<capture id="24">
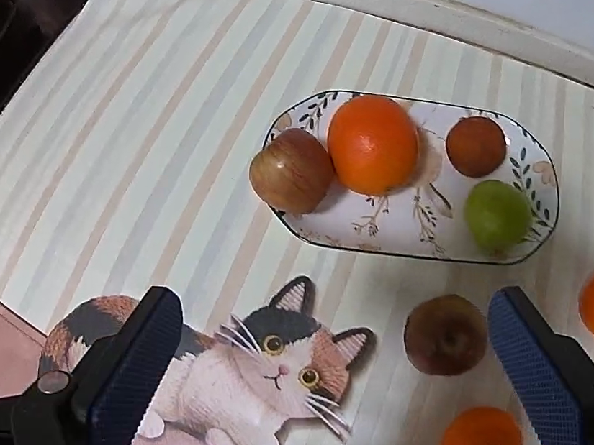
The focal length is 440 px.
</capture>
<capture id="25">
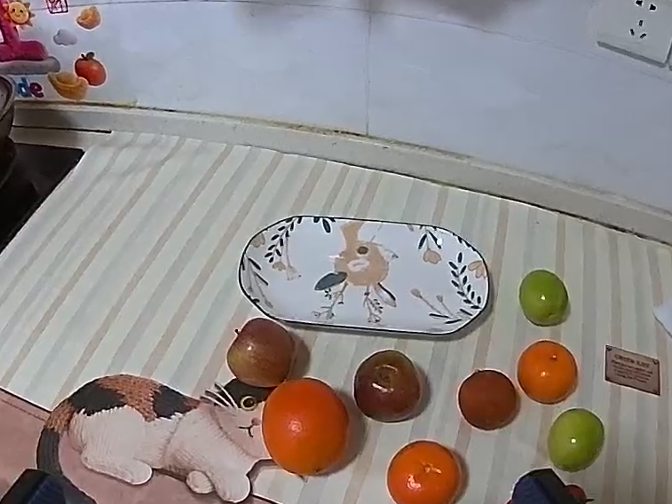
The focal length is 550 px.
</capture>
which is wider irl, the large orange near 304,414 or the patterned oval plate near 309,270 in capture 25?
the patterned oval plate
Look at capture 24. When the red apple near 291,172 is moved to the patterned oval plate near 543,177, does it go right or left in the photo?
right
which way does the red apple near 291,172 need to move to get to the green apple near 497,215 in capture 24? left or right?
right
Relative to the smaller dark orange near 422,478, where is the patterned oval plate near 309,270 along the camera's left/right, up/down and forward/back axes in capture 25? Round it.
left 9 centimetres, then up 19 centimetres, then forward 20 centimetres
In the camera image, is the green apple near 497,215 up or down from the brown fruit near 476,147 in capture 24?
down
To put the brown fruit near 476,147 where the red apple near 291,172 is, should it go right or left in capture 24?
left
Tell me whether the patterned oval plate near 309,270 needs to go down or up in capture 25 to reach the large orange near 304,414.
down
